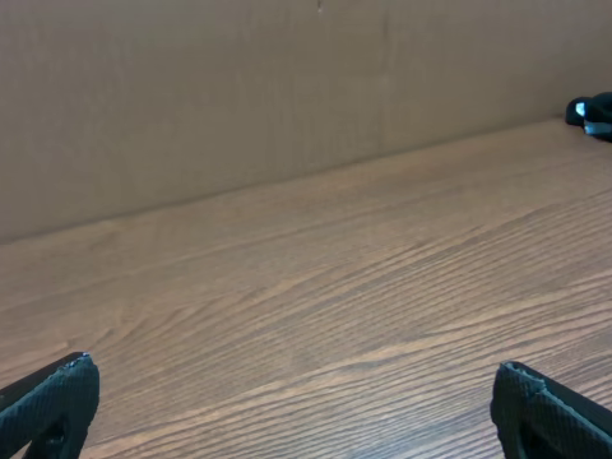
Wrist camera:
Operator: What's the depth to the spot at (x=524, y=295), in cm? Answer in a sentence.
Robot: The spot at (x=524, y=295) lies at roughly 36.5 cm from the camera.
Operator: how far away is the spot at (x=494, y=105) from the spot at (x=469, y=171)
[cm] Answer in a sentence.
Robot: The spot at (x=469, y=171) and the spot at (x=494, y=105) sit about 19.3 cm from each other.
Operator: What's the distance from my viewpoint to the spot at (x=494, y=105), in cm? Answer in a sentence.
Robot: The scene depth at the spot at (x=494, y=105) is 71.8 cm.
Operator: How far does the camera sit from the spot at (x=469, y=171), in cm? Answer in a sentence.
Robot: The estimated depth of the spot at (x=469, y=171) from the camera is 60.6 cm.
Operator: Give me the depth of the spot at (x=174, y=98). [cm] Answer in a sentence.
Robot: The spot at (x=174, y=98) is at a depth of 53.5 cm.
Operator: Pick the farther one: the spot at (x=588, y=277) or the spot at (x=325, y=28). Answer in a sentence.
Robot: For the spot at (x=588, y=277) versus the spot at (x=325, y=28), the deeper object is the spot at (x=325, y=28).
